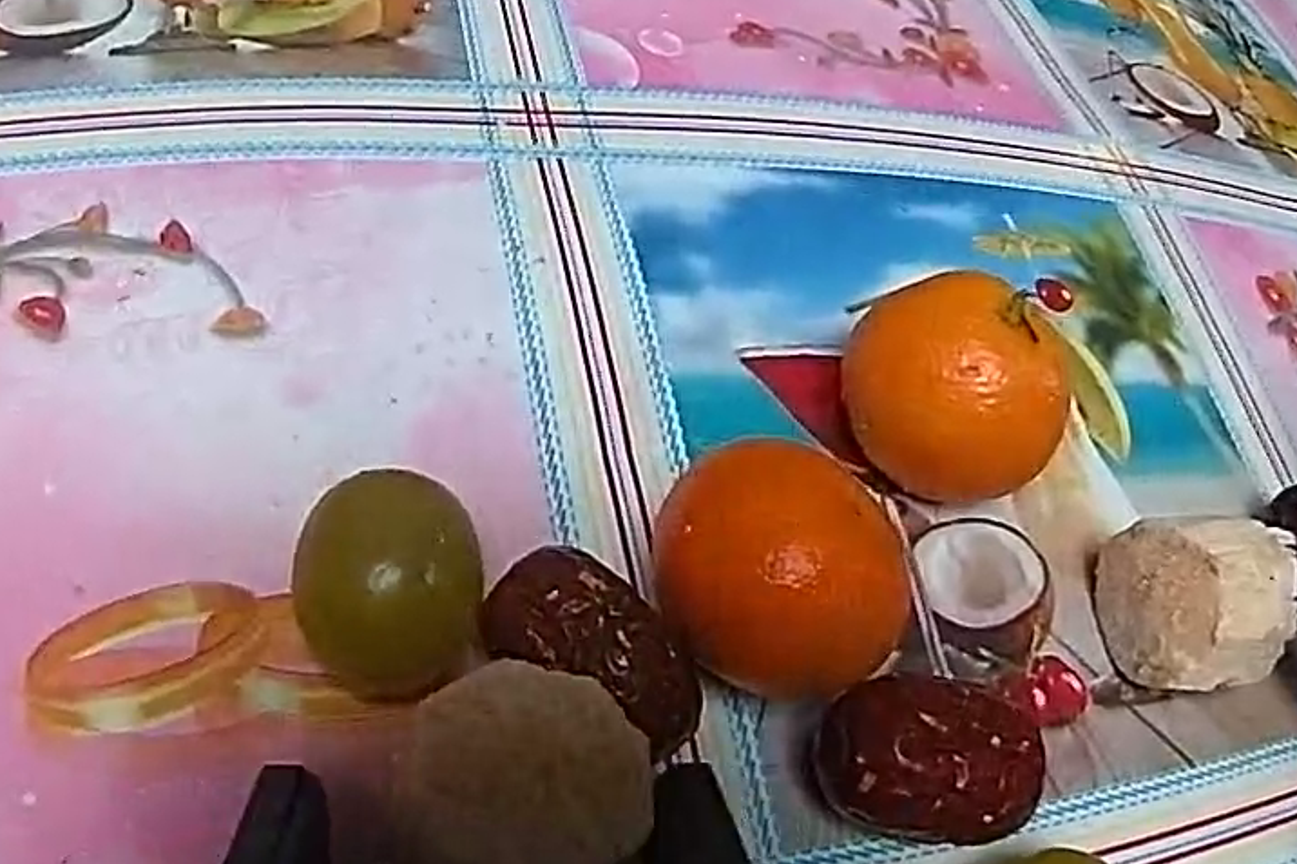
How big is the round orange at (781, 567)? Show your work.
Physical size ≈ 3.2 cm
Endpoints: (781, 439), (781, 698)
Apparent size = 698 − 439 = 259 px
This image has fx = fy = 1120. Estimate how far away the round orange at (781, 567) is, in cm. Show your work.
Depth = focal length × physical size / apparent size = 1120 × 3.2 / 259 = 13.8 cm
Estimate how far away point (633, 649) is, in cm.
12.9
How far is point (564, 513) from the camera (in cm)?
15.8
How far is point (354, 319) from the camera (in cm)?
17.1
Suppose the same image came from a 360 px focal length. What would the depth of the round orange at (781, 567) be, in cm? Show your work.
Depth = focal length × physical size / apparent size = 360 × 3.2 / 259 = 4.4 cm
